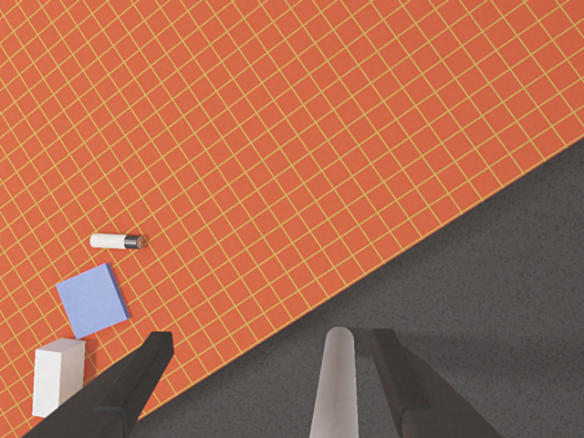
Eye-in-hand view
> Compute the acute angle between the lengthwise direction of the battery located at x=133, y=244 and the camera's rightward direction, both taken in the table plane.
2°
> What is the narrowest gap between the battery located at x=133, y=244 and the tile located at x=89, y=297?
21 mm
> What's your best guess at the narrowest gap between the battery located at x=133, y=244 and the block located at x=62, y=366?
132 mm
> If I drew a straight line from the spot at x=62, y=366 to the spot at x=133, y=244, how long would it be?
177 mm
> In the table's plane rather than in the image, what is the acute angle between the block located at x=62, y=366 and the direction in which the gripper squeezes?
85°
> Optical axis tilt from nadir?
8°
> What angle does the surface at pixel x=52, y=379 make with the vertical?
90°
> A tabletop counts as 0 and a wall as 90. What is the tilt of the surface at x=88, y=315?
0°
